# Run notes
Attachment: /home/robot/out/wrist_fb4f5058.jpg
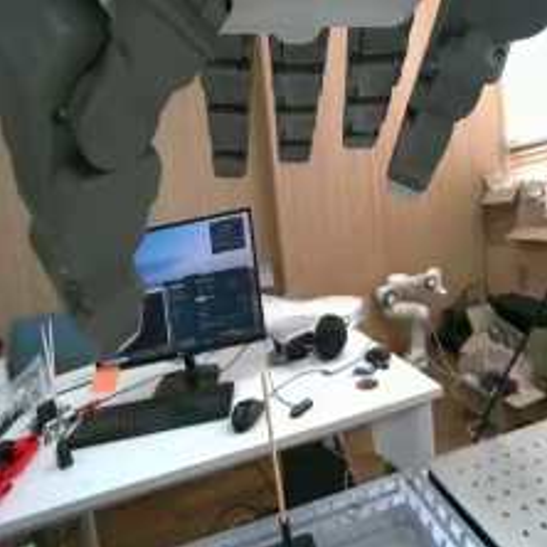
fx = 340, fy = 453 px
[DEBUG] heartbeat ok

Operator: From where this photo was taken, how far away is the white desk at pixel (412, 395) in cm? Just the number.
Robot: 81.4
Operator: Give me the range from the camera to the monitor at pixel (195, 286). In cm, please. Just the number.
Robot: 109.0
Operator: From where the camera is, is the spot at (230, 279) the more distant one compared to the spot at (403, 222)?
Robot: no
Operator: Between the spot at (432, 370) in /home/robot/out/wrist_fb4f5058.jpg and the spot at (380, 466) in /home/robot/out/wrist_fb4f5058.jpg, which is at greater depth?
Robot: spot at (432, 370) in /home/robot/out/wrist_fb4f5058.jpg
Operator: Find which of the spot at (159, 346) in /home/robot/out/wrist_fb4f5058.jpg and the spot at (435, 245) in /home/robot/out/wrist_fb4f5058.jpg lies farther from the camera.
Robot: spot at (435, 245) in /home/robot/out/wrist_fb4f5058.jpg
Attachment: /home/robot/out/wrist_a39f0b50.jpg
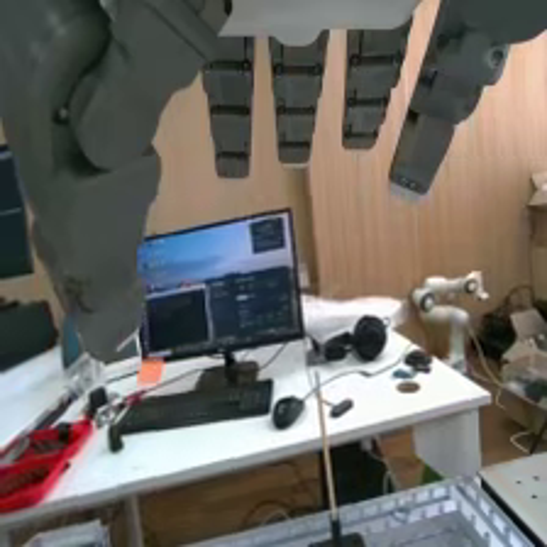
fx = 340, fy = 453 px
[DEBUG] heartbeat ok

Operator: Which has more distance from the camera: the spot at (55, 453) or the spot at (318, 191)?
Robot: spot at (318, 191)
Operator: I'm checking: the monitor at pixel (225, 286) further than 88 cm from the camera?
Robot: yes
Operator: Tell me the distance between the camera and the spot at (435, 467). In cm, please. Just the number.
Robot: 81.0
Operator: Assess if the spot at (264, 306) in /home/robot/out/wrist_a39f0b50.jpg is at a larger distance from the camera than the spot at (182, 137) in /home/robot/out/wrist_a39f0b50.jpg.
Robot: no
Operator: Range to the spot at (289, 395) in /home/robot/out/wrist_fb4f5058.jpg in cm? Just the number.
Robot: 92.6
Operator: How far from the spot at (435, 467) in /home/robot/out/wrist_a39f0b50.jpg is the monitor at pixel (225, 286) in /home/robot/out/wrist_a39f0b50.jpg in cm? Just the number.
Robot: 71.1
